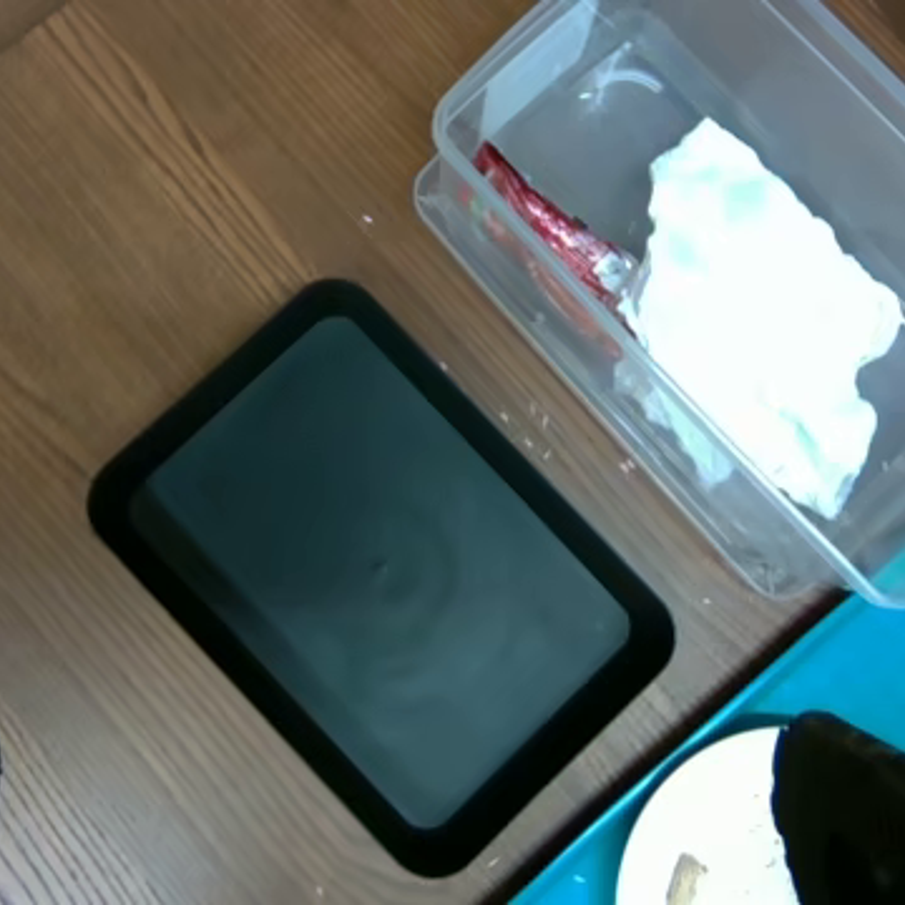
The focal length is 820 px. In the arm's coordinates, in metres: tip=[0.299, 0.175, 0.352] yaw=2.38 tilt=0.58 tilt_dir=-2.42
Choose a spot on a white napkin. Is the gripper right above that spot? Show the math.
White napkin: pixel (757, 312)
Spot straight below the gripper: (347, 594)
Offset right in the picture ≈ 0.219 m
Offset up in the picture ≈ 0.155 m
Picture right, in the arm's axes = (cos(yaw), sin(yaw)) = (cos(2.38), sin(2.38)) = (-0.724, 0.690)
Picture up, in the arm's axes = (-sin(yaw), cos(yaw)) = (-0.690, -0.724)
Move = offset right × picture right + offset up × picture up = 0.219 × (-0.724, 0.690) + 0.155 × (-0.690, -0.724) = (-0.266, 0.039) m
Target = tip + move = (0.299, 0.175) + (-0.266, 0.039) = (0.033, 0.214) m
Distance to move = √((-0.266)² + 0.039²) = 0.269 m
Lined up (within 0.02 m)? 0.269 ≥ 0.02, so no
